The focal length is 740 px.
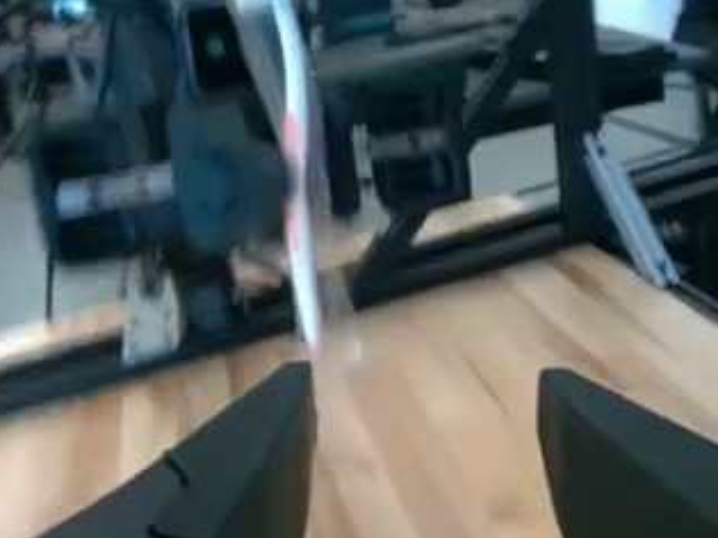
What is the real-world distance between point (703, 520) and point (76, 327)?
781 millimetres

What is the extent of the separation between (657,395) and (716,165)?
15.05 inches

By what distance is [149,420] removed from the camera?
0.595 m

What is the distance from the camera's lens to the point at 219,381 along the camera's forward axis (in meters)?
0.625

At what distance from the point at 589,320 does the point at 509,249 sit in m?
0.130

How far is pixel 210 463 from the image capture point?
7.4 centimetres

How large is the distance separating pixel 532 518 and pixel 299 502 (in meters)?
0.380

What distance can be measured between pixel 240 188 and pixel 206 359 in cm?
35.4

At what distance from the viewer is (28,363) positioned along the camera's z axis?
0.697 meters

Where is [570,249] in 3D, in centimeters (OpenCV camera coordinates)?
(21.0, -1.9, 73.2)

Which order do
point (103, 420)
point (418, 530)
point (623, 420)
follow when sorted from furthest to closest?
point (103, 420), point (418, 530), point (623, 420)

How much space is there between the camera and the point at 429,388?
1.884 feet

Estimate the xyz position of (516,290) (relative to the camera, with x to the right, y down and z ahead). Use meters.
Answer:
(0.146, 0.020, 0.686)

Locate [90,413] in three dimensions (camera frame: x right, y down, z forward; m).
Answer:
(-0.226, 0.122, 0.620)

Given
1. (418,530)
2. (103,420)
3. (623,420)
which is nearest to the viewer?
(623,420)

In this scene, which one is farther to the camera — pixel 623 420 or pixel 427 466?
pixel 427 466

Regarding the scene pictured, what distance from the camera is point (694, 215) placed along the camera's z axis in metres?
0.761

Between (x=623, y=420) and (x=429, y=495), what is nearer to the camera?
(x=623, y=420)

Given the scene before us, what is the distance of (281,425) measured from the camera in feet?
0.276

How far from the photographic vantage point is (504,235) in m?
0.747

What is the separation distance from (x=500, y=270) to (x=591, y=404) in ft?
2.108

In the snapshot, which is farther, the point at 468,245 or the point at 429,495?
the point at 468,245

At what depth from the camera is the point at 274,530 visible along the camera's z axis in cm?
8.1
